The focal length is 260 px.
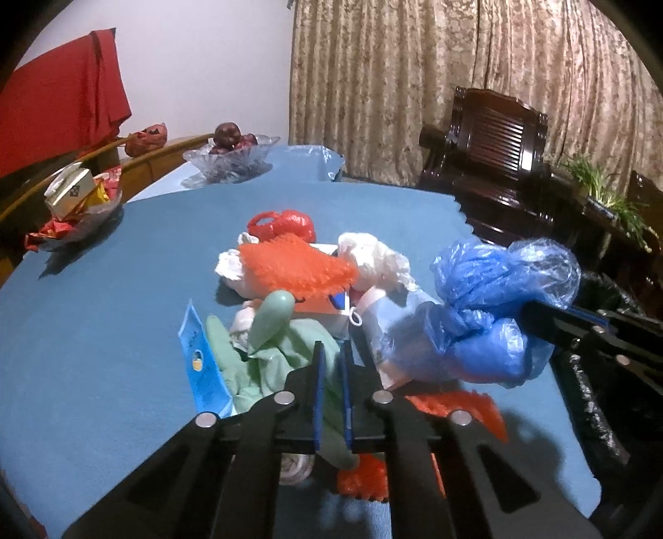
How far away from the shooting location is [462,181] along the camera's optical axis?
1163 mm

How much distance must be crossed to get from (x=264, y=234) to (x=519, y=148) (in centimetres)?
178.1

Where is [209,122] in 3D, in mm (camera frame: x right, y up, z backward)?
(-906, 1185, -1450)

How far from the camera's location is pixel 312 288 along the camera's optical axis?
14.6 centimetres

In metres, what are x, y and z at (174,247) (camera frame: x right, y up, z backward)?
(-0.237, 0.052, -0.329)

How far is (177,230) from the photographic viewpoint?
0.37 metres

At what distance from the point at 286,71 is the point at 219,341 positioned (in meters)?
2.63

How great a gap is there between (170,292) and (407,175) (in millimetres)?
2104

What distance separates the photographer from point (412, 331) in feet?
0.51

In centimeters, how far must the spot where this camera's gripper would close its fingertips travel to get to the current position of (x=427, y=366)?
6.3

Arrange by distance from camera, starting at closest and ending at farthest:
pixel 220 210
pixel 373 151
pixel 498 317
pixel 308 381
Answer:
1. pixel 308 381
2. pixel 498 317
3. pixel 220 210
4. pixel 373 151

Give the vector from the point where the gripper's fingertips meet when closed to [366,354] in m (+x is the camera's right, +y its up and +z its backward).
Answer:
(0.028, -0.021, -0.061)

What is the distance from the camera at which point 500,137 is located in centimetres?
121.0

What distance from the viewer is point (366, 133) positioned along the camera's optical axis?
190.1cm

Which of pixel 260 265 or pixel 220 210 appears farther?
pixel 220 210

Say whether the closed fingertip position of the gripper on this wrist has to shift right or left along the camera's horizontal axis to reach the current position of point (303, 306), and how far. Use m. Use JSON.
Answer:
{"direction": "left", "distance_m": 0.021}

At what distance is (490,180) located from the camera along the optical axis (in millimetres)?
1349

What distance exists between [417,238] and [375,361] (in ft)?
0.78

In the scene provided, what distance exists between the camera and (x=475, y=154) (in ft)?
4.40

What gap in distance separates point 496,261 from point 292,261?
12.7 centimetres

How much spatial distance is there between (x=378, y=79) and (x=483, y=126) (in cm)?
94.2

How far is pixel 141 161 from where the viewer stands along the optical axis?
0.87m

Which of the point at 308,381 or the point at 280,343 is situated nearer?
the point at 308,381

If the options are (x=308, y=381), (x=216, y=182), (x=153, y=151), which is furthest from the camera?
(x=153, y=151)

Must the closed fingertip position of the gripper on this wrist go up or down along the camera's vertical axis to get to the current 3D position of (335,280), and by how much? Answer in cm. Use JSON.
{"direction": "up", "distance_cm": 3.6}

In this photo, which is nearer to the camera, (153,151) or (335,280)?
(335,280)

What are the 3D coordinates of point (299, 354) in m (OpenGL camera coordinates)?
(-0.019, -0.041, -0.142)
